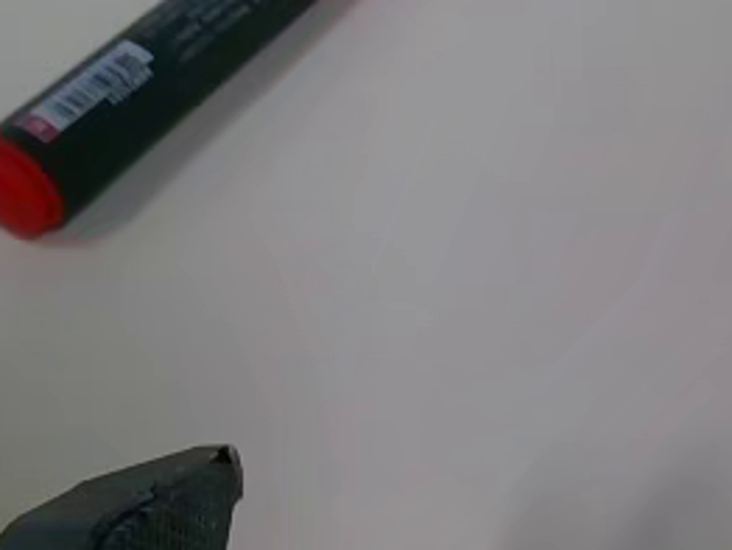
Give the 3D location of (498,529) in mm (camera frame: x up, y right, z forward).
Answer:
(-35, 18, 148)

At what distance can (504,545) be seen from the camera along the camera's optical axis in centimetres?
14.6

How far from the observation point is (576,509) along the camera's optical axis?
14.9 centimetres

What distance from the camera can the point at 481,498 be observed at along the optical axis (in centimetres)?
15.2

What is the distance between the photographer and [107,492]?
0.087 metres

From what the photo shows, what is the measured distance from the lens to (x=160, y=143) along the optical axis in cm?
22.2

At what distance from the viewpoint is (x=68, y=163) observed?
0.200 m

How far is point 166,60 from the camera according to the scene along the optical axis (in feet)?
0.712

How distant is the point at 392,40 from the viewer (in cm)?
23.9

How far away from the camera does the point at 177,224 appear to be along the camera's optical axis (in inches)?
8.14
